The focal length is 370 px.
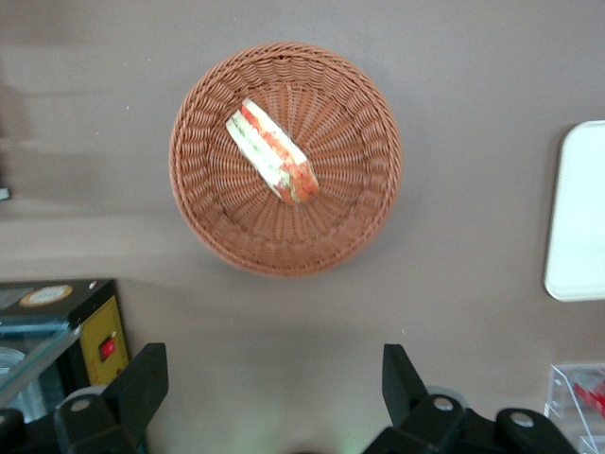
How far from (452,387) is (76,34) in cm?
76.5

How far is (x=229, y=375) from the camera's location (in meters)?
0.609

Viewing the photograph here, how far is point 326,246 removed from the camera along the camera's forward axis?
0.513 metres

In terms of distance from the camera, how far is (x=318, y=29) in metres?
0.469

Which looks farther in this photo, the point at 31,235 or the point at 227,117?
the point at 31,235

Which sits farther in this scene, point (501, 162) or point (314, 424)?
point (314, 424)

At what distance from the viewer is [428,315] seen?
580mm

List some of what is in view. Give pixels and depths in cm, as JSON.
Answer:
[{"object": "basket", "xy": [364, 215], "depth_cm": 49.9}]

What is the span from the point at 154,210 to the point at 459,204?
0.445m

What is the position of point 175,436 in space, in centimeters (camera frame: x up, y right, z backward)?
(-36.2, -22.9, -64.4)

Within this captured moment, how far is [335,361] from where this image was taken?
60.2cm

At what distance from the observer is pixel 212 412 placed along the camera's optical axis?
2.068 feet

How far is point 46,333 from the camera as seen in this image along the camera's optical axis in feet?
1.460

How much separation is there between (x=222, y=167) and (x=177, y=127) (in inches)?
3.27

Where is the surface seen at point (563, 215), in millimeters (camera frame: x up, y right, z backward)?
(25, 379, -534)

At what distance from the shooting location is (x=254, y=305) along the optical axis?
1.884 ft

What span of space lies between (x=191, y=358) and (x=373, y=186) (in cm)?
40.3

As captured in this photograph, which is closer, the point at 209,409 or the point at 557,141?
the point at 557,141
